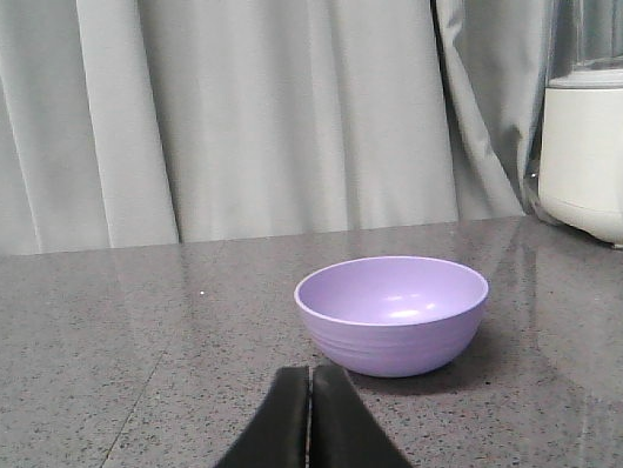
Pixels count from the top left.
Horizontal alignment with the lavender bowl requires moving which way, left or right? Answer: right
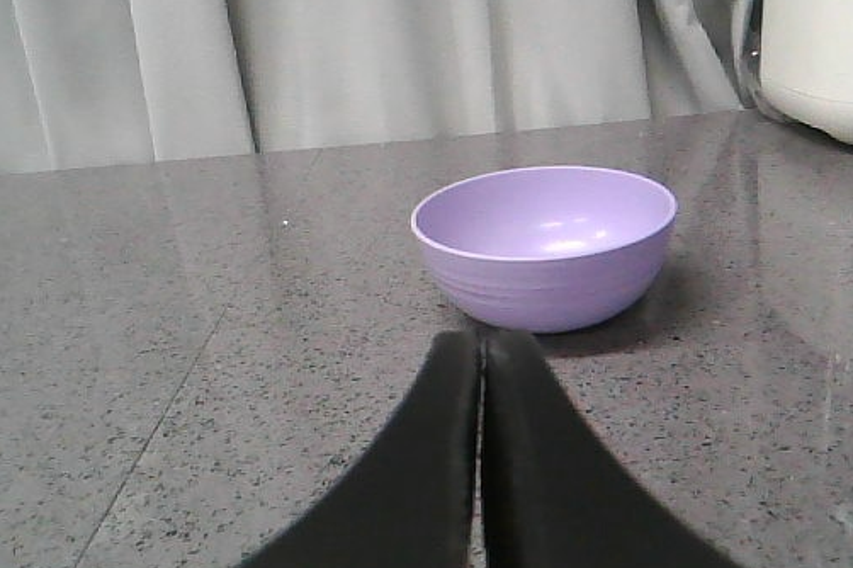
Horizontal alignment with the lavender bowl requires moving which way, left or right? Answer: right
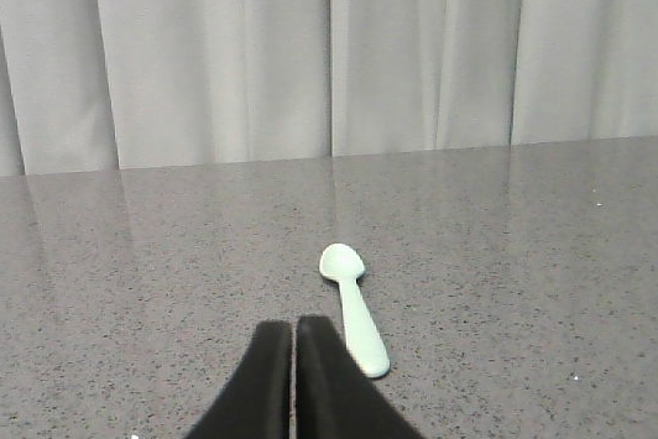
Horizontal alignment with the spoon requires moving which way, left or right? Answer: right
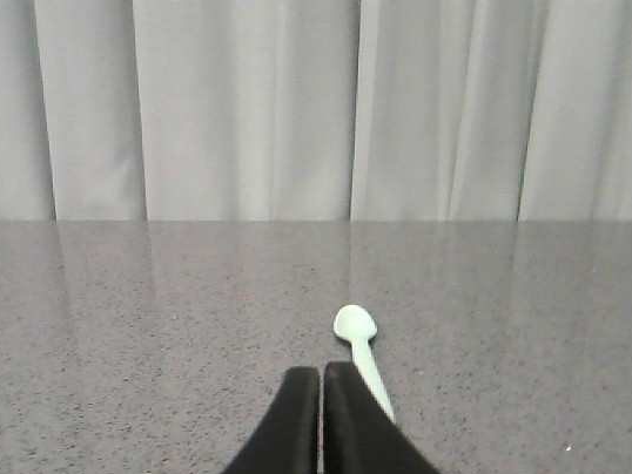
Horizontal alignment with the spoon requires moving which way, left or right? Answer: right
